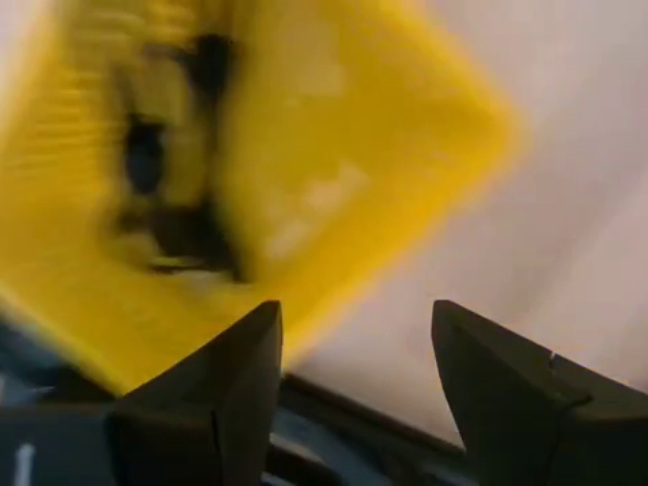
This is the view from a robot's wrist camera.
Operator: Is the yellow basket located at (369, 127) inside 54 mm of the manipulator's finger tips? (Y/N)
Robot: N.
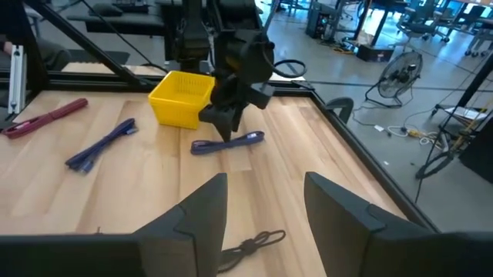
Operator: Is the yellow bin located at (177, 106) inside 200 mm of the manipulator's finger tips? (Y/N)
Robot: N.
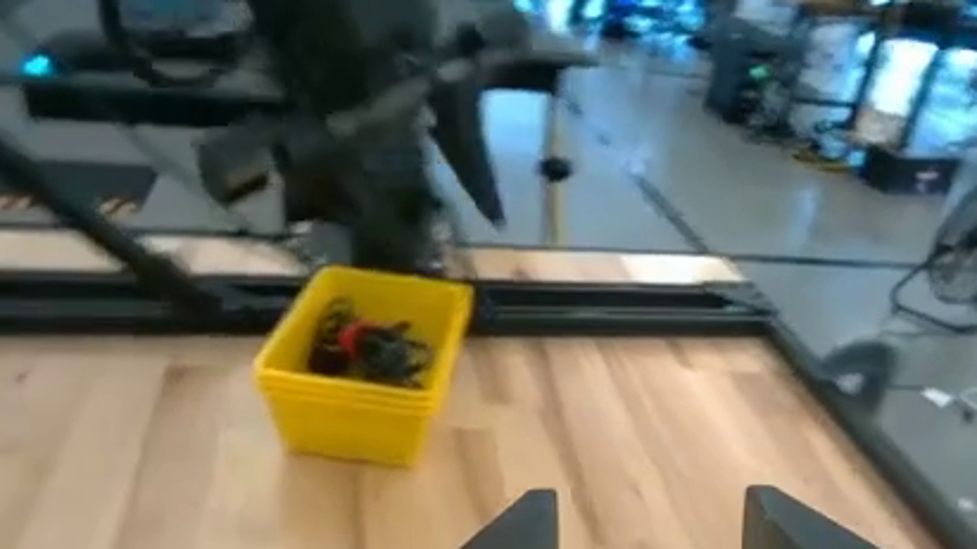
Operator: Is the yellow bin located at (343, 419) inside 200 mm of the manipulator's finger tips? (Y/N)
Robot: N.
